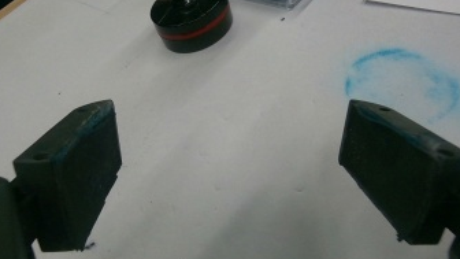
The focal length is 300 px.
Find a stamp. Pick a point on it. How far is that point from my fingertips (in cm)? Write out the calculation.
Where the fingertips would meet: pixel (228, 124), depth ≈ 10.8 cm
Stamp: pixel (190, 19), depth ≈ 18.1 cm
Ahead = object depth − fingertip depth = 18.1 − 10.8 = 7.3 cm
Right of the fingertips ≈ -2.0 cm
Down from the fingertips ≈ -6.7 cm
Straight-line distance = √(ahead² + right² + down²) = √(7.3² + (-2.0)² + (-6.7)²) = 10.1 cm
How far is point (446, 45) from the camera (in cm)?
14.3
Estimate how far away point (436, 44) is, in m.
0.14
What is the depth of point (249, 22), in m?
0.20
